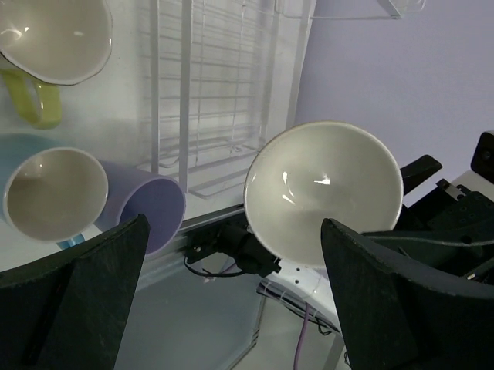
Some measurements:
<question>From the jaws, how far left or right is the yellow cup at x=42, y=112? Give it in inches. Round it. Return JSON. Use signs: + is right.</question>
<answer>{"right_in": -6}</answer>
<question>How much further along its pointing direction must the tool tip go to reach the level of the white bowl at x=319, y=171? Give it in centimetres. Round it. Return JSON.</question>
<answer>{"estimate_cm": 9}</answer>
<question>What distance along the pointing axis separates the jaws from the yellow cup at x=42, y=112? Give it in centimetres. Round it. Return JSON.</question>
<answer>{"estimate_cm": 10}</answer>
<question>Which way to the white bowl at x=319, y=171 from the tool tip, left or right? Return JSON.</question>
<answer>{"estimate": "right"}</answer>
